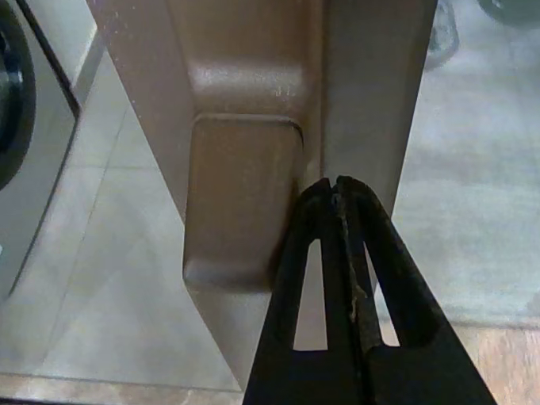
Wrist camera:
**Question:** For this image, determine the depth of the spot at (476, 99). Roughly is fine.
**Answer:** The depth is 1.5 meters.

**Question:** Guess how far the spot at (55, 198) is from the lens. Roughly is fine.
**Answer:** 1.4 meters from the camera.

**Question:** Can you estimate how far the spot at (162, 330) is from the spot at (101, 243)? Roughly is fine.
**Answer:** ~0.3 meters

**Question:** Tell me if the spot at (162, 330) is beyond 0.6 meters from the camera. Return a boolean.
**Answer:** True

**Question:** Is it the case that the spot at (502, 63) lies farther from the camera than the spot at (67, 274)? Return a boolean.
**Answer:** True

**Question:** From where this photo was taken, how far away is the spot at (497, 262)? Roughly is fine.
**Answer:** It's roughly 1.2 meters from the lens.

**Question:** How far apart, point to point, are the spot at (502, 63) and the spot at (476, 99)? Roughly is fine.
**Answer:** Roughly 0.2 meters in a straight line.

